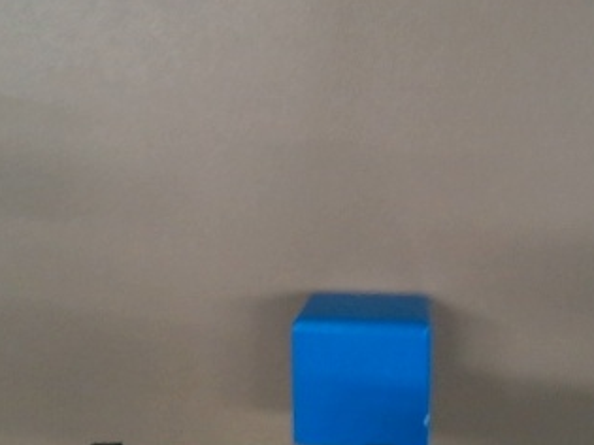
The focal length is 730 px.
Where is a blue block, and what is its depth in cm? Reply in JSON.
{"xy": [359, 346], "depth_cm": 26.1}
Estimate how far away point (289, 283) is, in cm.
31.1
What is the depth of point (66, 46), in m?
0.313
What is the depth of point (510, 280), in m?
0.295
